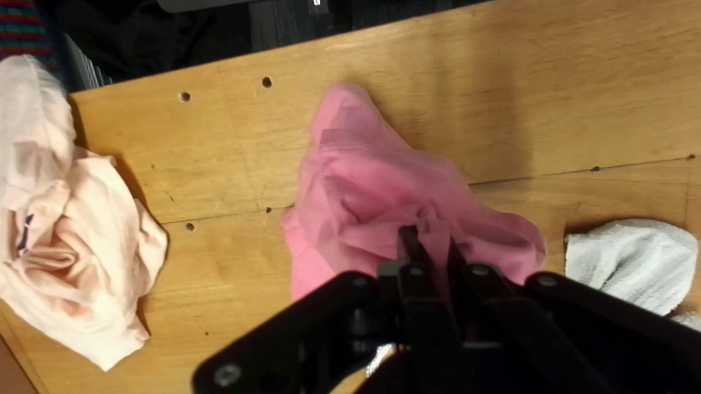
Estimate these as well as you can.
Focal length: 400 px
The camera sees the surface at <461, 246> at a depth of 16 centimetres.
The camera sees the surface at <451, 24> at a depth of 31 centimetres.
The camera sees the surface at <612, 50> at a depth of 30 centimetres.
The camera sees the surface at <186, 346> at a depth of 48 centimetres.
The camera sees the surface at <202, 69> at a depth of 36 centimetres.
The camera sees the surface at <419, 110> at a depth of 34 centimetres.
